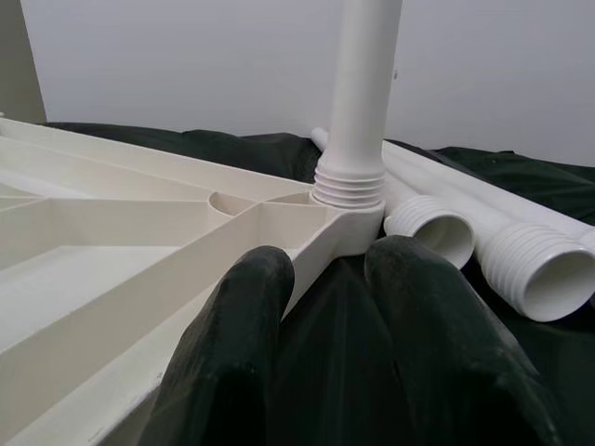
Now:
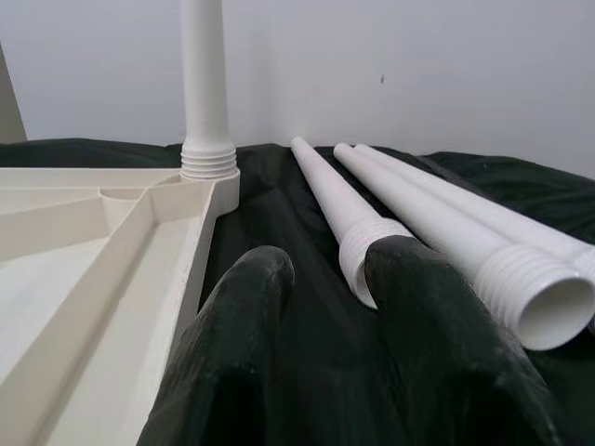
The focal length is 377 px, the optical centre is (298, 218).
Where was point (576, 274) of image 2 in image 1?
[581, 248]
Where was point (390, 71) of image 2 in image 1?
[403, 66]
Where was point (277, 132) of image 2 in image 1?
[287, 121]
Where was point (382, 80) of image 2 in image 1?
[395, 76]
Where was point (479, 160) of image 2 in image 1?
[487, 155]
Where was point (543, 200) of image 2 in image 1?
[549, 193]
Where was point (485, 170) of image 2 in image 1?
[493, 165]
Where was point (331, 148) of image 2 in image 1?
hidden
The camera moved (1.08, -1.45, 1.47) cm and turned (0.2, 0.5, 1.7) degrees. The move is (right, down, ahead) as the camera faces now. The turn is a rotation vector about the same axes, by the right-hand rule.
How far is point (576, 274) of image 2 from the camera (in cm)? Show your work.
In image 1: (581, 248)
Lens distortion: small
Without the rotation = (581, 248) rotated by (-0.2, -0.5, -1.7) degrees = (577, 241)
Parallax in y = 241 - 274 = -33 px
Pixels from centre = 241 - 218 = 23 px
Depth = (focal length * move down - pixels from centre * move ahead) / parallax = (377 * (-1.45) - 23 * 1.47) / (-33) = (-546.65 - 33.81) / (-33) = -580.46 / (-33) = 17.6 cm
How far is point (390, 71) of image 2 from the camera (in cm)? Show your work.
In image 1: (403, 66)
Lens distortion: small
Without the rotation = (403, 66) rotated by (-0.2, -0.5, -1.7) degrees = (395, 65)
Parallax in y = 65 - 71 = -6 px, too small to triangulate
Depth by eye ≈ 55.3 cm
